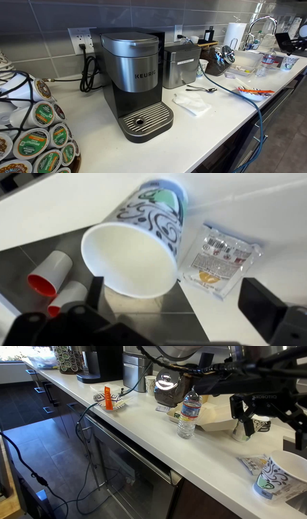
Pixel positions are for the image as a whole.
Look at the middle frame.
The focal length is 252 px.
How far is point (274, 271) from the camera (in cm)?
29.6
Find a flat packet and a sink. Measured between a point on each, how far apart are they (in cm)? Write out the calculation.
Flat packet: at (218, 262), depth ≈ 30.9 cm
Sink: at (177, 322), depth ≈ 71.1 cm
Difference across the image ≈ 17.8 cm
Depth difference = 71.1 - 30.9 = 40.2 cm
Distance = √(difference across the image² + depth difference²) = √(17.8² + 40.2²) = 44.0 cm
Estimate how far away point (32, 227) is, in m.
0.41
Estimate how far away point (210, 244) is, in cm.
29.9
